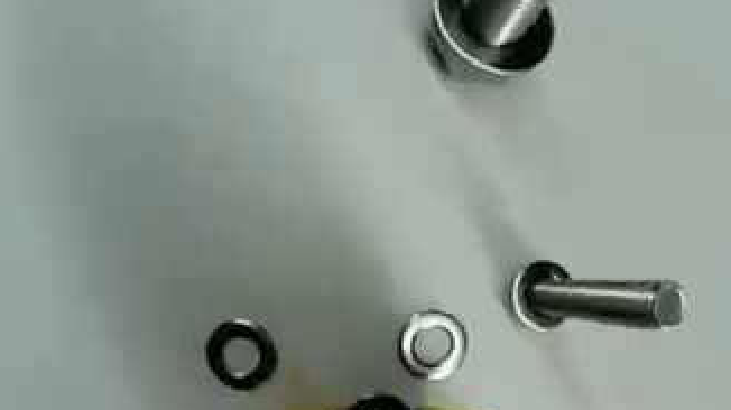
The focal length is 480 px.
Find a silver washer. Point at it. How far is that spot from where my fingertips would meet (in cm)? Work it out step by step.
Where the fingertips would meet: pixel (396, 396), depth ≈ 12.8 cm
Silver washer: pixel (433, 319), depth ≈ 12.5 cm
Forward = object depth - fingertip depth = 12.5 - 12.8 = -0.3 cm
Right of the fingertips ≈ 1.0 cm
Down from the fingertips ≈ -2.4 cm
Total distance = sqrt(forward^2 + right^2 + down^2) = sqrt((-0.3)^2 + 1.0^2 + (-2.4)^2) = 2.6 cm
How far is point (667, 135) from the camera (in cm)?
13.9
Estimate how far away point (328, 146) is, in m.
0.130
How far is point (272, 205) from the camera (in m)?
0.127
